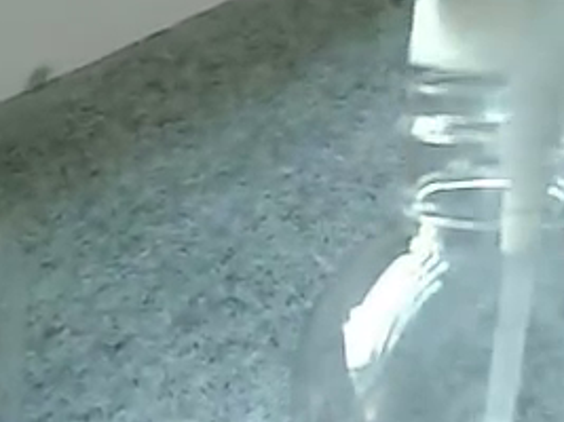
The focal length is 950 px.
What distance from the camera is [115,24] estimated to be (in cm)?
51.3

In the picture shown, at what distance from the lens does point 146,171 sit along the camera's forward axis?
412 mm

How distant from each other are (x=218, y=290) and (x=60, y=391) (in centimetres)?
6.4

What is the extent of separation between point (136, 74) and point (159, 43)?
0.110 ft

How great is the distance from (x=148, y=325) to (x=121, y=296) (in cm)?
2.2

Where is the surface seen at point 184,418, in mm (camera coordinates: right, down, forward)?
(-29, 63, 288)

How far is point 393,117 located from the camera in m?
0.416

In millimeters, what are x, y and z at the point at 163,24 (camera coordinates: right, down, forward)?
(-62, -99, 530)

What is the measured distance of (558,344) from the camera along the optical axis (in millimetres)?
102

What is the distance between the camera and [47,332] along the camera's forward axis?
0.334 metres

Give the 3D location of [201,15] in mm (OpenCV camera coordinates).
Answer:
(-43, -105, 533)

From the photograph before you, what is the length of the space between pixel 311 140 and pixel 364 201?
54mm

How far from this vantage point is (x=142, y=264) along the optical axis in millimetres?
357

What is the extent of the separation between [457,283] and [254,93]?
1.169 feet

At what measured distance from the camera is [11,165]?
0.433 m

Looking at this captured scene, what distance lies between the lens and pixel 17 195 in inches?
16.23

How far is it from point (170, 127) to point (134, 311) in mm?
126

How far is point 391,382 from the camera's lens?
0.106 m
